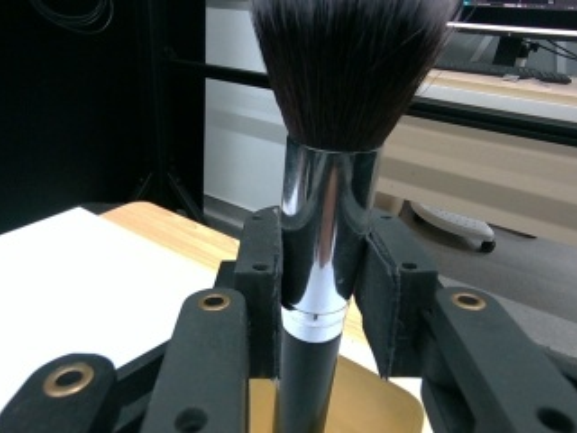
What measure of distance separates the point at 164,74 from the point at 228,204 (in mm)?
662

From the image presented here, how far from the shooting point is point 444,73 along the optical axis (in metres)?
1.282

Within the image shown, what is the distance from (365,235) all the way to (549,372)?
44 mm

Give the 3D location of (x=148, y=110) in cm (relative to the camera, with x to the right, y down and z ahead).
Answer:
(-50.9, -38.5, 141.7)

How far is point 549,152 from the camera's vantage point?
1096 mm

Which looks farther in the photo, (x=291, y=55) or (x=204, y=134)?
(x=204, y=134)

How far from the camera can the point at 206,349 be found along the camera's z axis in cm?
5.9

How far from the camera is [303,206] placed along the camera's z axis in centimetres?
8.4

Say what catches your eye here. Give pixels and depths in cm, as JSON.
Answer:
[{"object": "cream-coloured cup", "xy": [356, 410], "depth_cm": 18.7}]

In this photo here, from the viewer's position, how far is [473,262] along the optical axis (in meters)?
1.668

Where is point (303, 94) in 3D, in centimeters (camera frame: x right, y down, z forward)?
(0.3, -2.2, 7.0)

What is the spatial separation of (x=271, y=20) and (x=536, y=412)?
0.068 m

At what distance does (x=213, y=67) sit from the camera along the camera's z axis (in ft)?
4.118

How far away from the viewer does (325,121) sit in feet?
0.237

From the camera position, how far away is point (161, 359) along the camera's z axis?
0.069 m

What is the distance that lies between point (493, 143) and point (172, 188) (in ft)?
3.807

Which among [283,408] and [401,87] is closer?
[401,87]

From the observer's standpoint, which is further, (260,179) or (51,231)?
(260,179)
